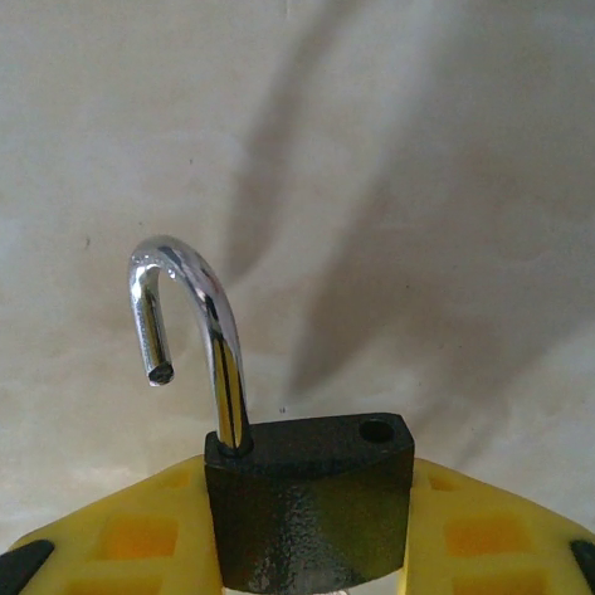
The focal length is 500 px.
From the lens, the padlock at (310, 510) is about 0.070 m away.
Seen from the wrist camera, the padlock at (310, 510) is offset from the fingertips by 0.002 m right.
